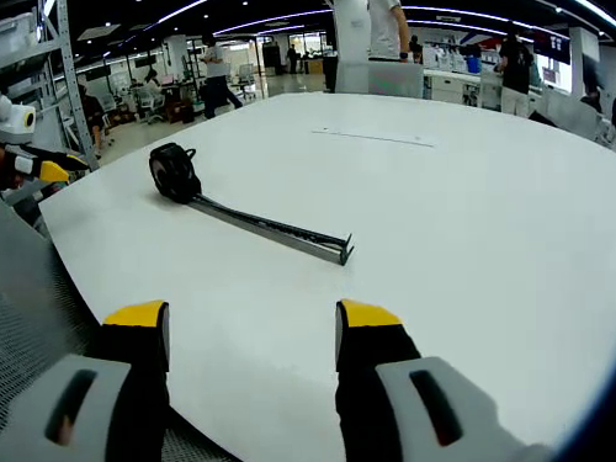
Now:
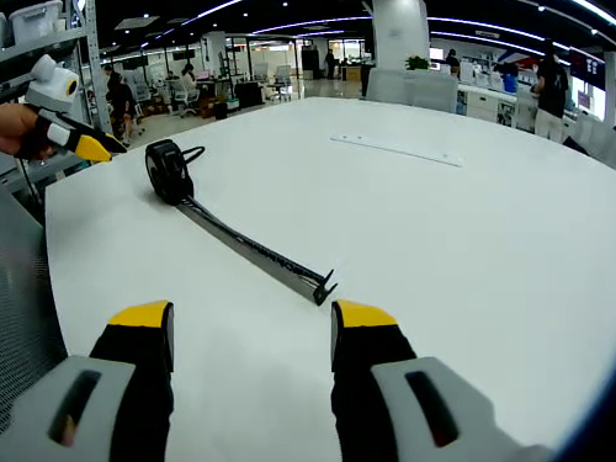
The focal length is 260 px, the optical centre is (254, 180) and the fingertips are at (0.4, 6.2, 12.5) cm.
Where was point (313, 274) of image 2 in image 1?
[335, 239]
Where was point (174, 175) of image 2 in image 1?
[182, 175]
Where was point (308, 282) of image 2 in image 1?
[331, 249]
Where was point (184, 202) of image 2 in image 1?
[195, 200]
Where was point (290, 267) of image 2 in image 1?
[313, 238]
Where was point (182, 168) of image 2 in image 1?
[190, 168]
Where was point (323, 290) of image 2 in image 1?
[345, 252]
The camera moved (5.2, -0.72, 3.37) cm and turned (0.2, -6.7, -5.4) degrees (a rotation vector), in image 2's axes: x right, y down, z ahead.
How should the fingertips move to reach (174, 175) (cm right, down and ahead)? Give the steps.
Match in image 1: (182, 175)
Lens distortion: small
Corrected for the turn = (182, 175) rotated by (-0.2, 6.7, 5.4) degrees = (215, 171)
Shift in x = 215 - 174 = 41 px
Pixels from centre = 215 - 254 = -39 px
Depth = (focal length * move right - pixels from centre * move ahead) / shift = (260 * 5.2 - (-39) * 3.37) / 41 = (1352 - (-131.43)) / 41 = 1483.43 / 41 = 36.2 cm
Right of the camera: about -11.5 cm
Down from the camera: about -0.8 cm
Offset = (right, down, depth) - fingertips = (-11.5, -0.8, 36.2) - (0.4, 6.2, 12.5) = (-11.9, -7.0, 23.7) cm
Between the fingers? no
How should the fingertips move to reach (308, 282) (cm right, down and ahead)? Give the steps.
Match in image 1: (331, 249)
Lens distortion: small
Corrected for the turn = (331, 249) rotated by (-0.2, 6.7, 5.4) degrees = (358, 262)
Shift in x = 358 - 308 = 50 px
Pixels from centre = 358 - 254 = 104 px
Depth = (focal length * move right - pixels from centre * move ahead) / shift = (260 * 5.2 - 104 * 3.37) / 50 = (1352 - 350.48) / 50 = 1001.52 / 50 = 20.0 cm
Right of the camera: about 4.5 cm
Down from the camera: about 8.4 cm
Offset = (right, down, depth) - fingertips = (4.5, 8.4, 20.0) - (0.4, 6.2, 12.5) = (4.1, 2.2, 7.5) cm
Between the fingers? no
